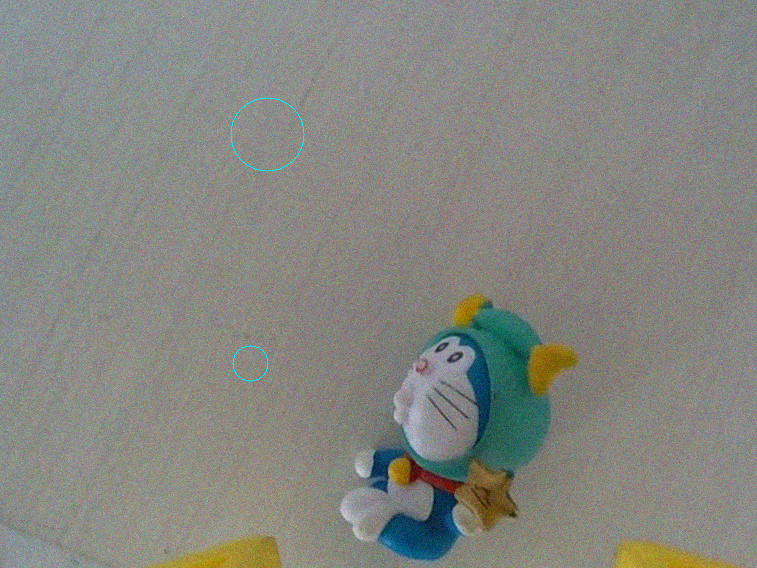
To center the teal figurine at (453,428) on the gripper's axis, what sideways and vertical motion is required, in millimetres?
1 millimeter to the right and 13 millimeters up
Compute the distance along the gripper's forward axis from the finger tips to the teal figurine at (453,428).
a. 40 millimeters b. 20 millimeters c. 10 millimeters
b
